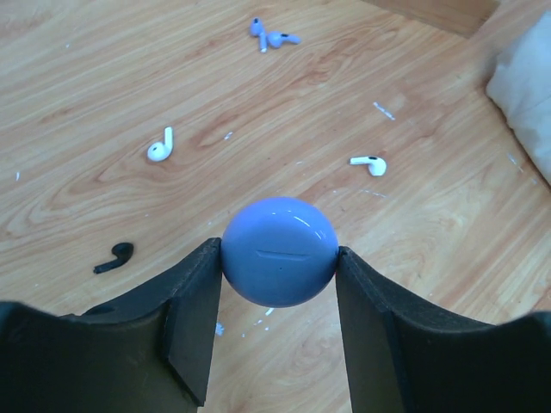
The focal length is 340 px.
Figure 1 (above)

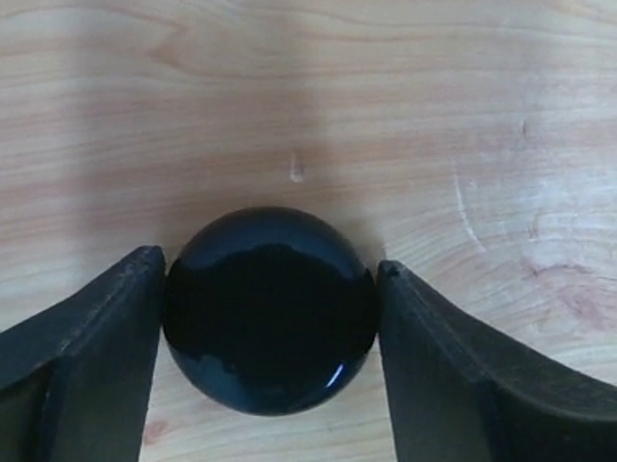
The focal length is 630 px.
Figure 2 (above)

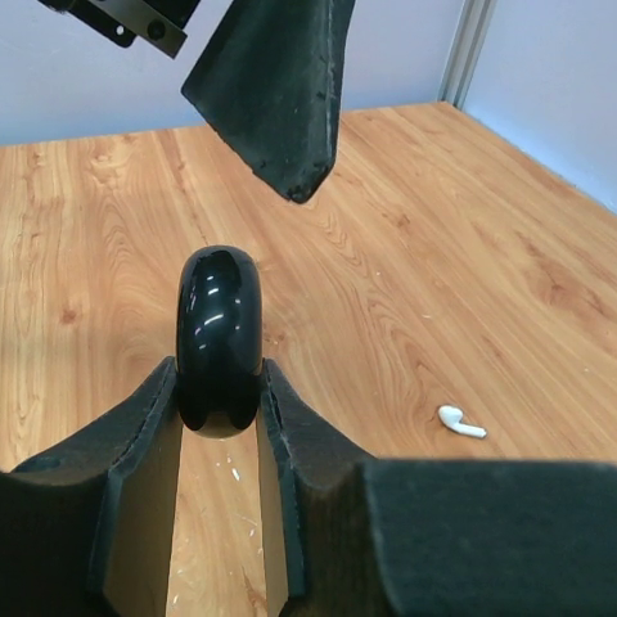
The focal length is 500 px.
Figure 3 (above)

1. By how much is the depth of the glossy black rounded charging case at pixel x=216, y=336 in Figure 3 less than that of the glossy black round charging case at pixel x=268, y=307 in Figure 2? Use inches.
0.9
